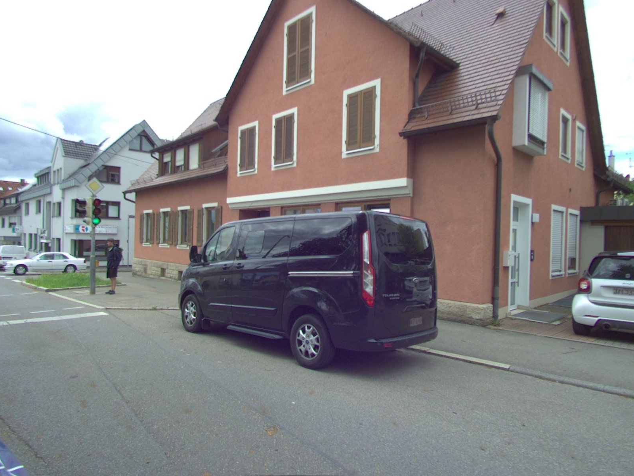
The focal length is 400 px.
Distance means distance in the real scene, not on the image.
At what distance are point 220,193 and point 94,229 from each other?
20.1 metres

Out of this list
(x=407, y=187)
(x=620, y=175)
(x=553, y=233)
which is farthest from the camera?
(x=620, y=175)

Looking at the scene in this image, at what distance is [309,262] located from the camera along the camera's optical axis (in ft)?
16.6

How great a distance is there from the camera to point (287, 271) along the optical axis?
208 inches

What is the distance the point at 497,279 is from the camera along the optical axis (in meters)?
8.35

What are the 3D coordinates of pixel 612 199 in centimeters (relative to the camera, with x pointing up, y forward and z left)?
(140, 1533, -1097)

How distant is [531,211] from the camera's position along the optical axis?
9864mm

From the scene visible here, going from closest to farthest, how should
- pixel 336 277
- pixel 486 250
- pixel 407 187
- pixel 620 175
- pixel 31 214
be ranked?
pixel 336 277
pixel 486 250
pixel 407 187
pixel 620 175
pixel 31 214

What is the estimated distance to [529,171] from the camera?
9.67 metres

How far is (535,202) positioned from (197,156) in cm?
1242

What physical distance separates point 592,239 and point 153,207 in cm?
1820

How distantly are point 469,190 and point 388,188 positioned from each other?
6.03ft

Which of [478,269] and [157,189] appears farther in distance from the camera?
[157,189]

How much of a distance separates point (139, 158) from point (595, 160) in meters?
30.3

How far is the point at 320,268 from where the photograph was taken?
4860 millimetres

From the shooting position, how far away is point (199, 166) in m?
15.8

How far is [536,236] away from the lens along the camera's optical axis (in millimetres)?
10118

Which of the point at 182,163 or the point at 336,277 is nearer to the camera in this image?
the point at 336,277

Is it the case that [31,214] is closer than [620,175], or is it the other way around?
[620,175]

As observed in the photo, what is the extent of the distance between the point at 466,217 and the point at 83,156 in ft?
113

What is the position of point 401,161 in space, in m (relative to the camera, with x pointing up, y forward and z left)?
(1.67, 9.00, -1.89)

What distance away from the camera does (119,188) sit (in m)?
30.9

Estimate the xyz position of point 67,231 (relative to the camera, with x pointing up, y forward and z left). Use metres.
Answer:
(0.47, 29.99, 19.54)
